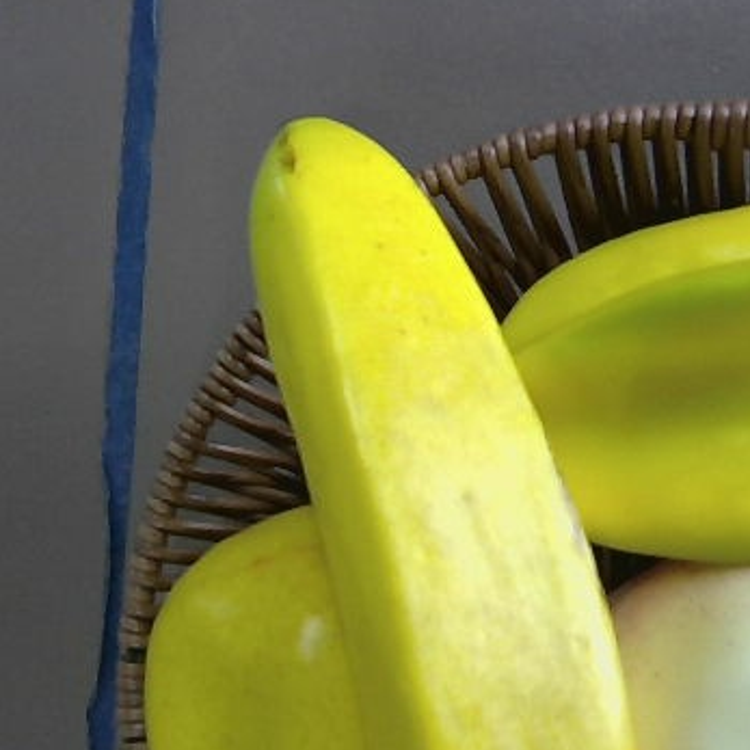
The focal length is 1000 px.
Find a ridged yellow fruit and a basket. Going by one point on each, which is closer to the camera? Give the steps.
Ridged yellow fruit: at (470, 604), depth ≈ 14.3 cm
Basket: at (532, 195), depth ≈ 21.0 cm
Depths: 14.3 < 21.0
Answer: ridged yellow fruit
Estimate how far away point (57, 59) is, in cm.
29.7
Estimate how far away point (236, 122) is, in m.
0.276
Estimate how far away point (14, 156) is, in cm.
29.6
